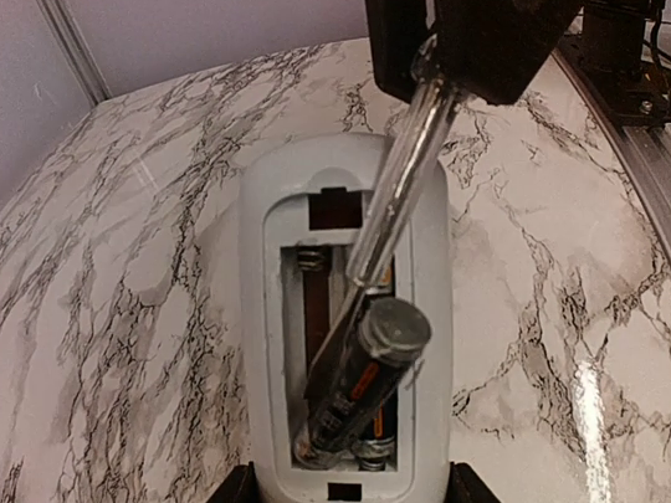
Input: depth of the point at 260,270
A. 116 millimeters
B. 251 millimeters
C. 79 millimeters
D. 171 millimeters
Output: C. 79 millimeters
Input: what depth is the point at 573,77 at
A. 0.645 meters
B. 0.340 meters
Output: B. 0.340 meters
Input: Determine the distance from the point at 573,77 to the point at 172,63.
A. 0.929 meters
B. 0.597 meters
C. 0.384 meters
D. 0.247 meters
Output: B. 0.597 meters
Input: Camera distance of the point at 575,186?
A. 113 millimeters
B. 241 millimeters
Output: B. 241 millimeters
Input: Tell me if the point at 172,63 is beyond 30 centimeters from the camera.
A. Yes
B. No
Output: A. Yes
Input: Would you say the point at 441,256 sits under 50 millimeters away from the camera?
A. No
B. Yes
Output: A. No
